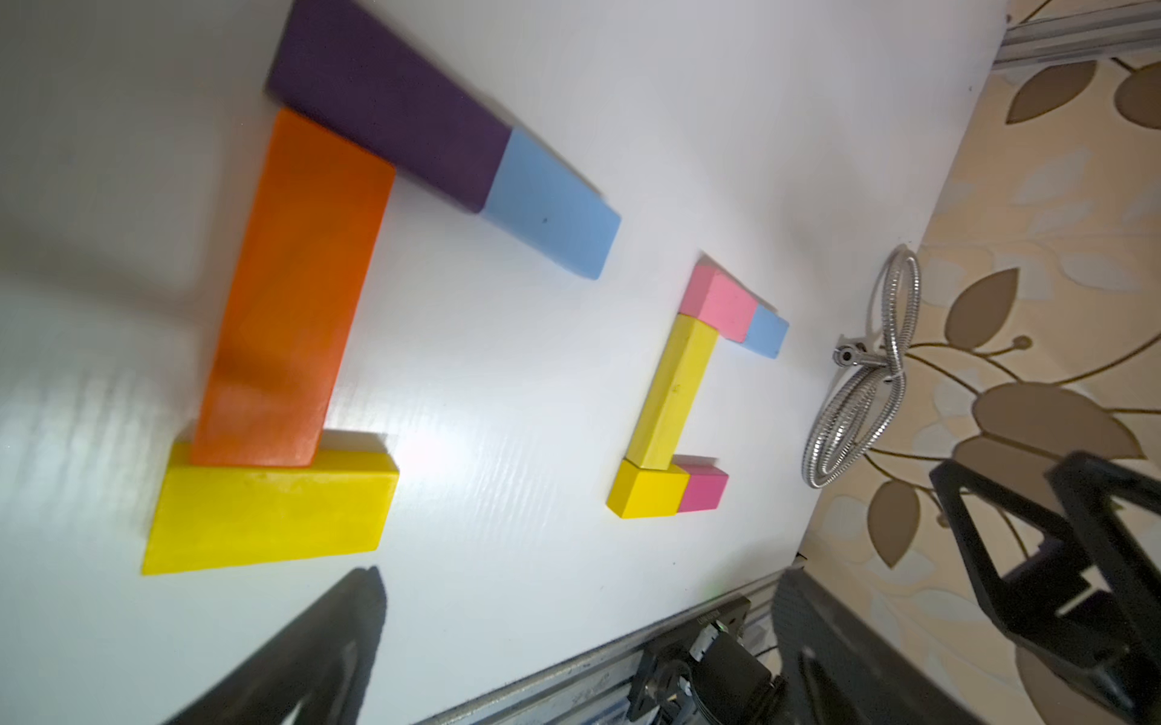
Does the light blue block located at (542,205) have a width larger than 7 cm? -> no
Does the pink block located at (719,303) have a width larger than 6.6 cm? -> no
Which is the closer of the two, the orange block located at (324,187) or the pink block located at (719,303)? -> the orange block
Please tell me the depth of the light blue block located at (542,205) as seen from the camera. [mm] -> 148 mm
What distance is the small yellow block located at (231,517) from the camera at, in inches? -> 4.5 in
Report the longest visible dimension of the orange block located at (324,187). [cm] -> 8.8 cm
